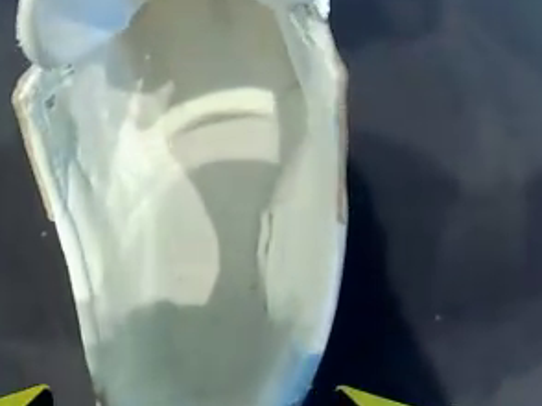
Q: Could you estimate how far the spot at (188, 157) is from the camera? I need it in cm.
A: 19.1cm.
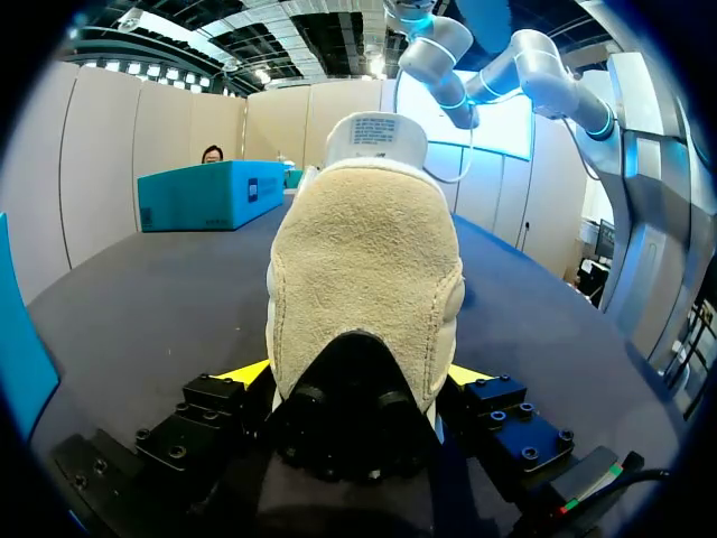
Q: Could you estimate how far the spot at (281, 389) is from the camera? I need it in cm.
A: 7.8cm.
